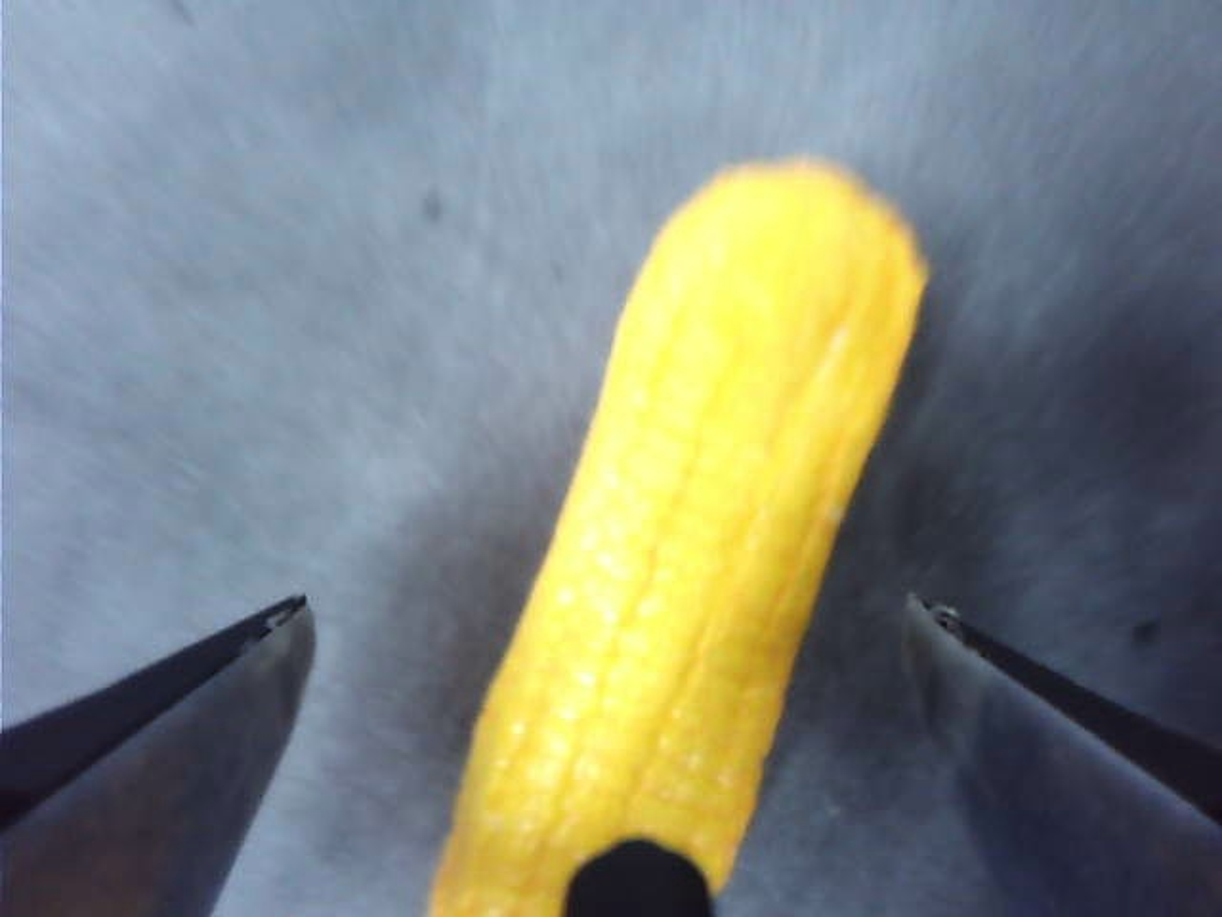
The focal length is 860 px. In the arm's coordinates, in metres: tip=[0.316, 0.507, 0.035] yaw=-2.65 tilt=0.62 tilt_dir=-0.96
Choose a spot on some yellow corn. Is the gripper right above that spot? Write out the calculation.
Yellow corn: at (631, 717)
Where the gripper would land: (625, 622)
Gap right in the picture ≈ 0.003 m
Gap up in the picture ≈ -0.013 m
Picture right, in the arm's axes = (cos(yaw), sin(yaw)) = (cos(-2.65), sin(-2.65)) = (-0.882, -0.472)
Picture up, in the arm's axes = (-sin(yaw), cos(yaw)) = (0.472, -0.882)
Move = gap right * picture right + gap up * picture up = 0.003 * (-0.882, -0.472) + (-0.013) * (0.472, -0.882) = (-0.009, 0.010) m
Goal = tip + move = (0.316, 0.507) + (-0.009, 0.010) = (0.307, 0.517) m
Distance to move = sqrt((-0.009)^2 + 0.010^2) = 0.013 m
Lined up (within 0.02 m)? 0.013 < 0.02, so yes
